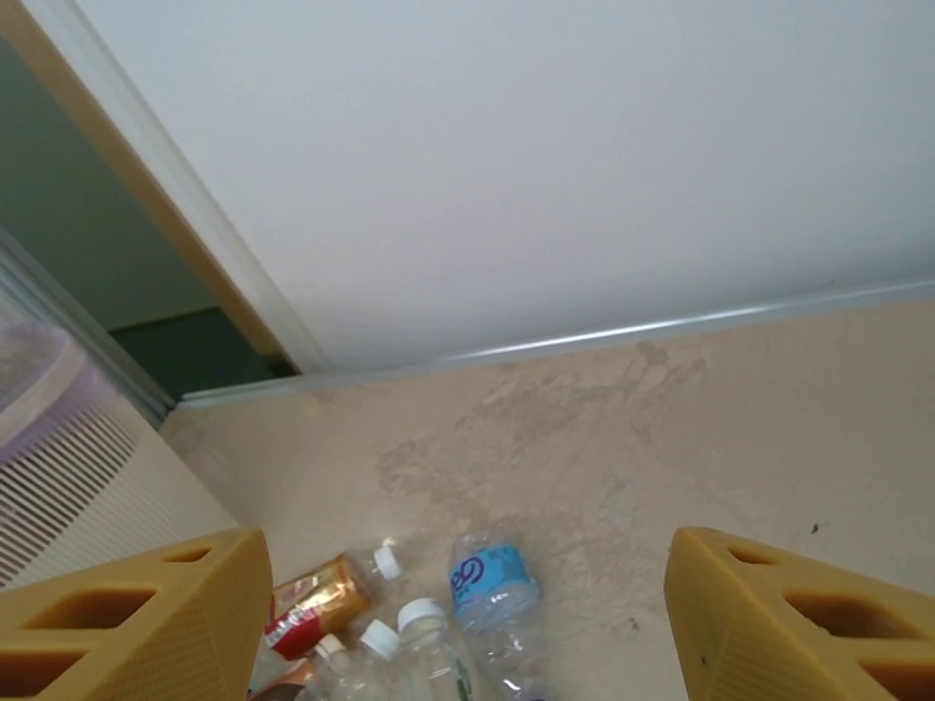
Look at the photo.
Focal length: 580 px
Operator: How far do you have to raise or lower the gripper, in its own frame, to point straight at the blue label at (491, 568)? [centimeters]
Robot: For the arm to point straight at the blue label at (491, 568), its up/down shift in the gripper's own frame is 30.5 cm down.
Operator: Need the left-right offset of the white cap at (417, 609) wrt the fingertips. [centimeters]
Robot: Measured left/right from the fingertips, the white cap at (417, 609) sits 4.3 cm to the left.
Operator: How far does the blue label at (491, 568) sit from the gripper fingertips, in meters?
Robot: Distance from the claw tips to the blue label at (491, 568) is estimated at 0.409 m.
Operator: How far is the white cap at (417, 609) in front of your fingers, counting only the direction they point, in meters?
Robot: The forward offset of the white cap at (417, 609) from the gripper's fingertips along the gripper's axis is 0.257 m.
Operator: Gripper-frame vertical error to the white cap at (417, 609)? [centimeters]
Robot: The up/down offset of the white cap at (417, 609) from the tool axis, in the gripper's frame, is 33.5 cm down.
